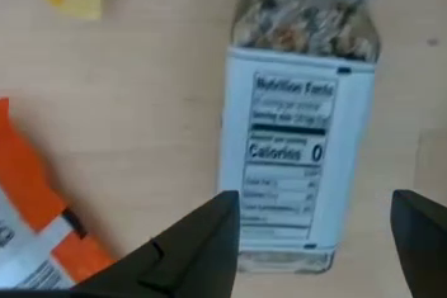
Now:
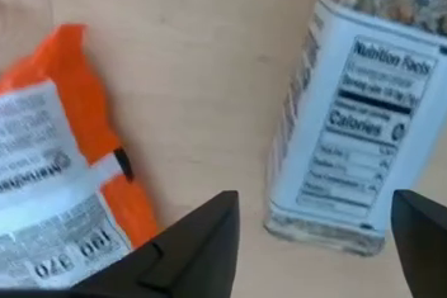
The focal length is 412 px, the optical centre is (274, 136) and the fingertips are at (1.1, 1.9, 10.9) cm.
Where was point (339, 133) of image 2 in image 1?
[262, 164]
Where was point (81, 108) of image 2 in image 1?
[18, 178]
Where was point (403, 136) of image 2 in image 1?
[323, 155]
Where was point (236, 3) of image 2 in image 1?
[151, 52]
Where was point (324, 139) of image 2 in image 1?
[248, 172]
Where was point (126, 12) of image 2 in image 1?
[46, 77]
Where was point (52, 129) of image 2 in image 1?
out of view
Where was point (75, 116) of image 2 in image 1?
[12, 187]
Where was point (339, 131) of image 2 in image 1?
[261, 162]
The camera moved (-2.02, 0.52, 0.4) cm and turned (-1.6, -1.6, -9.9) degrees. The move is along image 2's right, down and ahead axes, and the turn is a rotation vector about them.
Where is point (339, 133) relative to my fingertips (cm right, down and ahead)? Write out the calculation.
Same point in image 1: (262, 164)
Lens distortion: small
With the camera's turn undone = (262, 164) rotated by (1.6, 1.6, 9.9) degrees = (270, 151)
Parallax in x = 270 - 339 = -69 px
Pixels from centre = 270 - 274 = -4 px
Depth = (focal length × move right - pixels from centre × move ahead) / parallax = (412 × (-2.02) - (-4) × 0.4) / (-69) = (-832.24 - (-1.6)) / (-69) = -830.64 / (-69) = 12.0 cm
Right of the camera = (x - centre x) × depth / focal length = (339 - 274) × 12.0 / 412 = 1.9 cm
Down from the camera = (y - centre y) × depth / focal length = (133 - 136) × 12.0 / 412 = -0.1 cm
From the fingertips = (right, down, depth) - fingertips = (1.9, -0.1, 12.0) - (1.1, 1.9, 10.9) = (0.8, -2.0, 1.1) cm
Is that point where the fingertips would close? no
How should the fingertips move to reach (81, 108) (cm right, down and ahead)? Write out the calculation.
Same point in image 1: (18, 178)
Lens distortion: small
With the camera's turn undone = (18, 178) rotated by (1.6, 1.6, 9.9) degrees = (32, 123)
Parallax in x = 32 - 81 = -49 px
Pixels from centre = 32 - 274 = -242 px
Depth = (focal length × move right - pixels from centre × move ahead) / parallax = (412 × (-2.02) - (-242) × 0.4) / (-49) = (-832.24 - (-96.8)) / (-49) = -735.44 / (-49) = 15.0 cm
Right of the camera = (x - centre x) × depth / focal length = (81 - 274) × 15.0 / 412 = -7.0 cm
Down from the camera = (y - centre y) × depth / focal length = (108 - 136) × 15.0 / 412 = -1.0 cm
From the fingertips = (right, down, depth) - fingertips = (-7.0, -1.0, 15.0) - (1.1, 1.9, 10.9) = (-8.1, -2.9, 4.1) cm
Is that point where the fingertips would close? no
